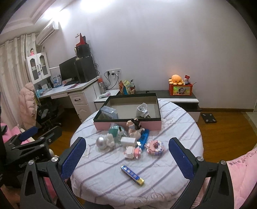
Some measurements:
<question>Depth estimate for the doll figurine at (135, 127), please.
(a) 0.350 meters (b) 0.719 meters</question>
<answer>(a)</answer>
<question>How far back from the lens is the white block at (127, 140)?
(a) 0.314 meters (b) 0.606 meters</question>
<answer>(a)</answer>
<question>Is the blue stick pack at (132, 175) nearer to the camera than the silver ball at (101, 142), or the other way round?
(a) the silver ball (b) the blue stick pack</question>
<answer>(b)</answer>
